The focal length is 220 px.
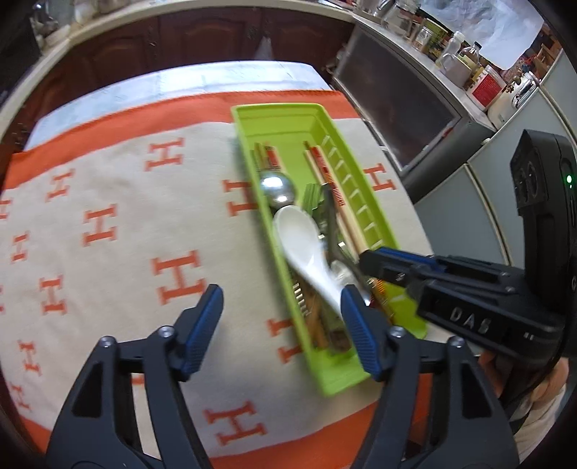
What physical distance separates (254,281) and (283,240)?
1.87 inches

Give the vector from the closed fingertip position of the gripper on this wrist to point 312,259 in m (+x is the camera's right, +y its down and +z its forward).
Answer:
(0.024, -0.008, 0.050)

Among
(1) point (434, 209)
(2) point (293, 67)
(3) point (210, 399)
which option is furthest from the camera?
(1) point (434, 209)

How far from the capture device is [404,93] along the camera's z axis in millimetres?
526

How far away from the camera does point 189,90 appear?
0.288 metres

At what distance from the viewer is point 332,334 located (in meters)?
0.173

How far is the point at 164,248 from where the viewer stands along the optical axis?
0.186 metres

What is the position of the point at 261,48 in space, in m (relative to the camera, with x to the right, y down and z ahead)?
(-0.081, -0.660, 0.623)

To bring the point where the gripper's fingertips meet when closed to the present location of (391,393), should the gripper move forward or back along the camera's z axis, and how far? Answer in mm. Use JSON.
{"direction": "back", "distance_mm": 84}

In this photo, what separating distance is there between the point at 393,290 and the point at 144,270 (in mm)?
240

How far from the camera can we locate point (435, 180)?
577 millimetres

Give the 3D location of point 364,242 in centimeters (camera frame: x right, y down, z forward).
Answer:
(8.6, 1.5, 22.6)

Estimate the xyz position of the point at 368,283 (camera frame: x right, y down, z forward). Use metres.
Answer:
(0.082, 0.054, 0.201)

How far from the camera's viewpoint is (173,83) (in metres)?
0.292

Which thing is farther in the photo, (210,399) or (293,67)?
(293,67)

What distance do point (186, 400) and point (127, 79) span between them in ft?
3.027

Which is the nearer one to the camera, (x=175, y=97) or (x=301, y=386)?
(x=301, y=386)

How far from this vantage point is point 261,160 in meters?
0.243

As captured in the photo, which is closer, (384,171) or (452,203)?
(384,171)

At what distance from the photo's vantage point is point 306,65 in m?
0.396

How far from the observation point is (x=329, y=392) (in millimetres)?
126

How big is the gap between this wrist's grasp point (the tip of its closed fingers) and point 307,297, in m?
0.063

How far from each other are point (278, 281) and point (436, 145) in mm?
589

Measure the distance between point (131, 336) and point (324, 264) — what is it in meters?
0.186

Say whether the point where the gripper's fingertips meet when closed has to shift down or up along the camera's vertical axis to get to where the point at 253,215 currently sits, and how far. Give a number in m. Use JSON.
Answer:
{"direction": "up", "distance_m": 0.047}

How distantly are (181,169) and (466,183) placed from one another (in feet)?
2.068

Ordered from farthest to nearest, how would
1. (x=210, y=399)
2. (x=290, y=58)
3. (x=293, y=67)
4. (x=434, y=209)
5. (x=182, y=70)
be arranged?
1. (x=290, y=58)
2. (x=434, y=209)
3. (x=293, y=67)
4. (x=182, y=70)
5. (x=210, y=399)
